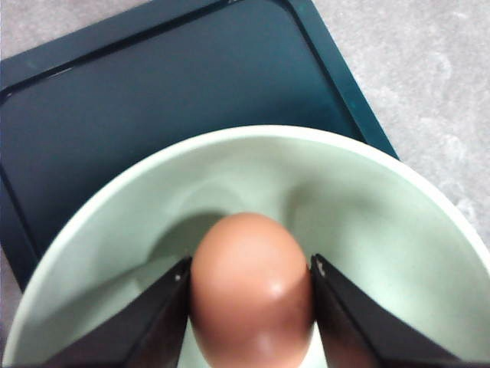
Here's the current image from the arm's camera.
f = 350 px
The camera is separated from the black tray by 5.9 inches.
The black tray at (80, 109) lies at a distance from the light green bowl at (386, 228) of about 5.2 inches.
